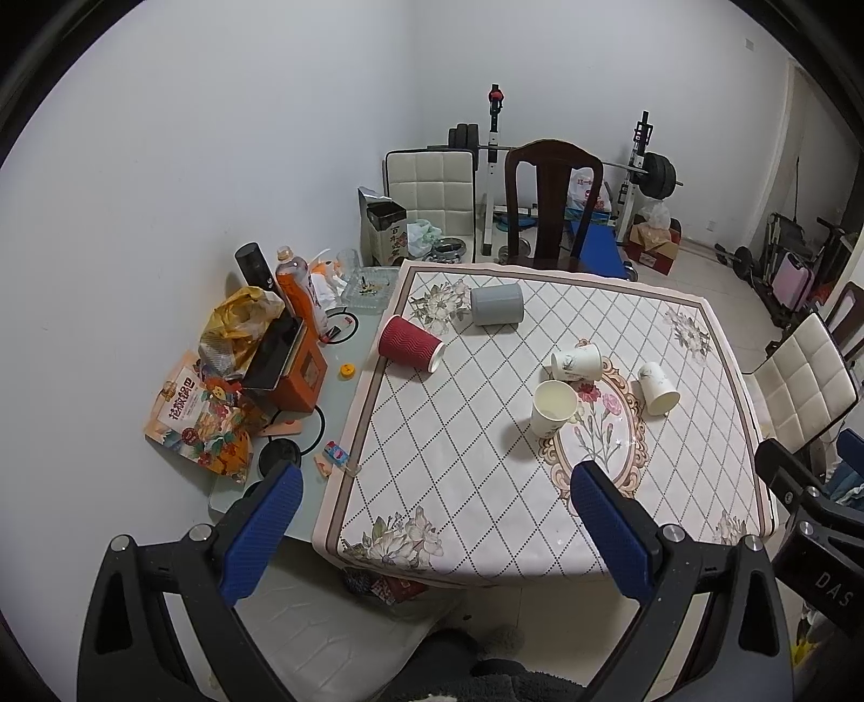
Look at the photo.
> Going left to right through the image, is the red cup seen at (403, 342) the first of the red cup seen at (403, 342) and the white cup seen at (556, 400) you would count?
yes
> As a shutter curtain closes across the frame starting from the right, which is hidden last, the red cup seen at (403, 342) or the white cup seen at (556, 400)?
the red cup
